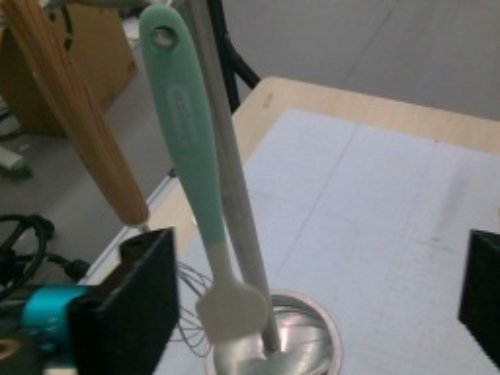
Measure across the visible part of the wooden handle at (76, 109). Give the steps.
Actual span ≈ 1.7 cm
Endpoints: (58, 121), (95, 99)
Apparent span = √((95 − 58)² + (121 − 99)²) = 43 px
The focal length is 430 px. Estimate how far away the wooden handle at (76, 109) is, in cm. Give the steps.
Depth = focal length × actual span ÷ apparent span = 430 × 1.7 ÷ 43 = 17.0 cm
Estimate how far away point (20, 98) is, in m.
1.60
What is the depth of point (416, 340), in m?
0.46
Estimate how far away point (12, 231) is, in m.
1.28
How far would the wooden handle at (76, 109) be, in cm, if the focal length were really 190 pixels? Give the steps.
Depth = focal length × actual span ÷ apparent span = 190 × 1.7 ÷ 43 = 7.5 cm
